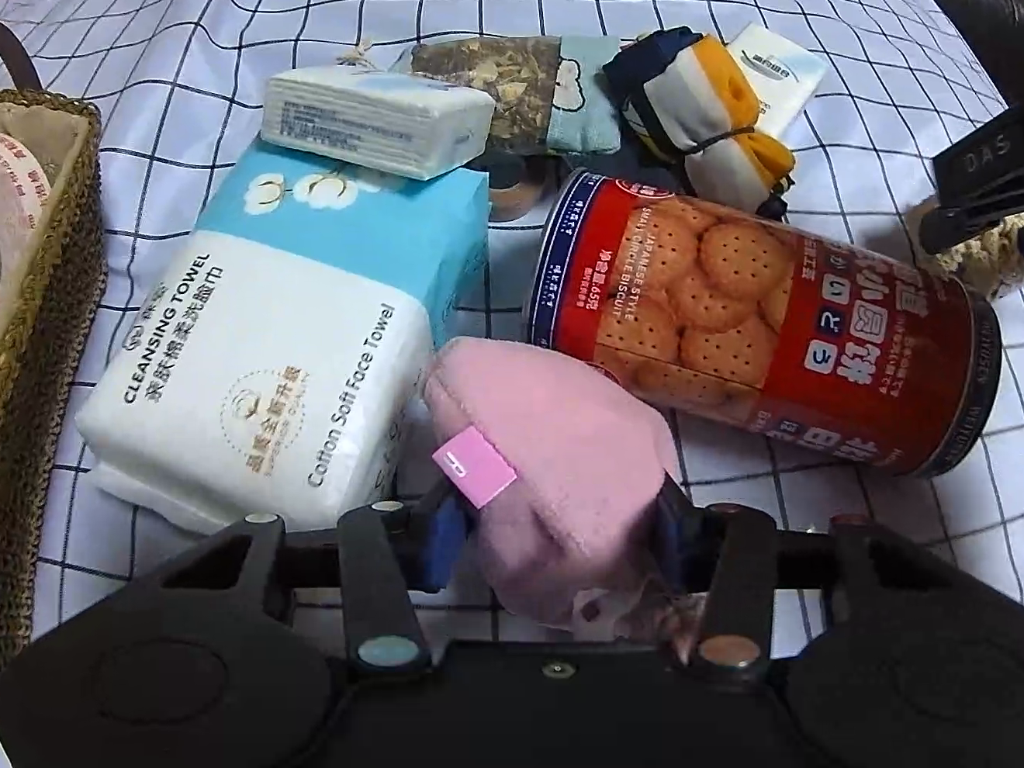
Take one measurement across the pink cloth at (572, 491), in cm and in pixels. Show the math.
Physical span ≈ 6.0 cm
Edges: (521, 344), (607, 590)
Span in the image = sqrt((607 - 521)^2 + (590 - 344)^2) = 261 px
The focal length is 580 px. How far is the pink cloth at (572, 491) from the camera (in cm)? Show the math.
Depth = focal length * physical span / span in the image = 580 * 6.0 / 261 = 13.3 cm
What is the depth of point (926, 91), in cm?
28.7
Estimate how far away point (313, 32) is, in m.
0.264
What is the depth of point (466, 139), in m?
0.196
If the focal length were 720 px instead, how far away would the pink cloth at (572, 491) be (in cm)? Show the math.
Depth = focal length * physical span / span in the image = 720 * 6.0 / 261 = 16.6 cm
